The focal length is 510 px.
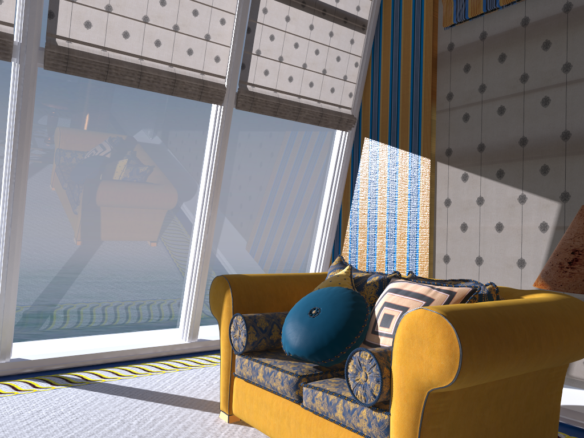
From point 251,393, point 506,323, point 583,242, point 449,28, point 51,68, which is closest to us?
point 583,242

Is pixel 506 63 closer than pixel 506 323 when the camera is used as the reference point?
No

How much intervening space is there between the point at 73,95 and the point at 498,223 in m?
24.7

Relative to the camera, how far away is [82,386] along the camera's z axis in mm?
3438

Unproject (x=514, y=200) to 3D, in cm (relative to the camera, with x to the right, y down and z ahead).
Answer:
(158, -18, 380)

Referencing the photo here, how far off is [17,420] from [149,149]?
24.8 meters

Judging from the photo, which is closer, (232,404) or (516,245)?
(232,404)

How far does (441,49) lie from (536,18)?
0.84 meters

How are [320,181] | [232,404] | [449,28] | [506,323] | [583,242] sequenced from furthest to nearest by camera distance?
[320,181] → [449,28] → [232,404] → [506,323] → [583,242]

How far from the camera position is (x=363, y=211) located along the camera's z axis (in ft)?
16.5

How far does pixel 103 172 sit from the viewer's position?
81.5 ft

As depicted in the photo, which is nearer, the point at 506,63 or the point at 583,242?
the point at 583,242

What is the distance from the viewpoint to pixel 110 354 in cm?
414

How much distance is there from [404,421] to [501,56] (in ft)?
10.4

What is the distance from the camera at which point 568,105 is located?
3.51 m

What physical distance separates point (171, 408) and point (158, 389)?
41 cm

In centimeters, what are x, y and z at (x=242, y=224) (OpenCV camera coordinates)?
(-344, 0, 2865)

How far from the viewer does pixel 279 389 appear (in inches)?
95.2

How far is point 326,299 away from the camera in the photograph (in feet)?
8.11

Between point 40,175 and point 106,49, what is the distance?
2222 cm

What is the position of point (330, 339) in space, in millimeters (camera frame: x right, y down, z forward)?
(126, 522, 2303)

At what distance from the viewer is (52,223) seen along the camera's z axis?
23419mm

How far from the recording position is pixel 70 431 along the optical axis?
2648 millimetres
